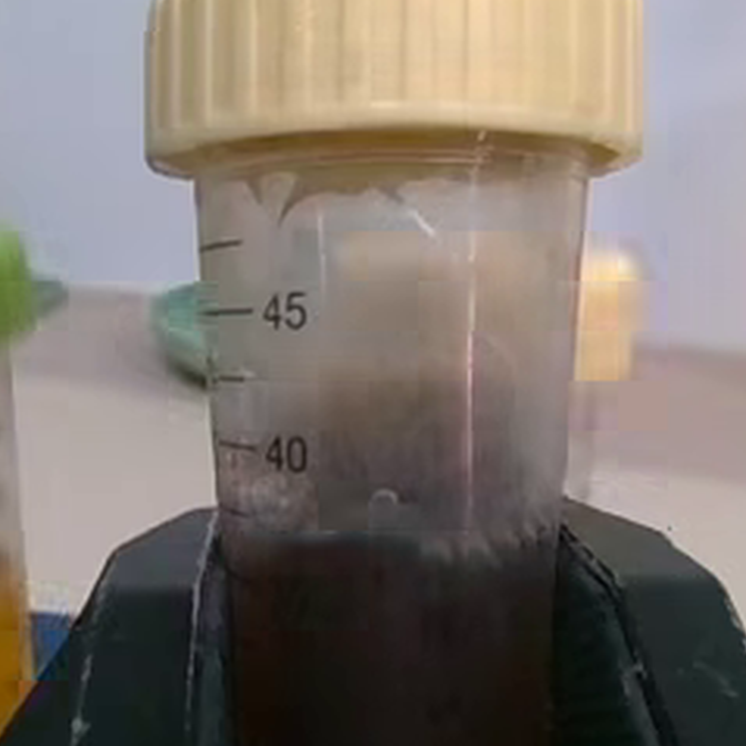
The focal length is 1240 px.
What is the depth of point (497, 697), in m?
0.08
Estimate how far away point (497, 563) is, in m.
0.08
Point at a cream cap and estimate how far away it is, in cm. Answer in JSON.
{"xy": [348, 29], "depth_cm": 6.9}
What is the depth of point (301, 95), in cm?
7.1
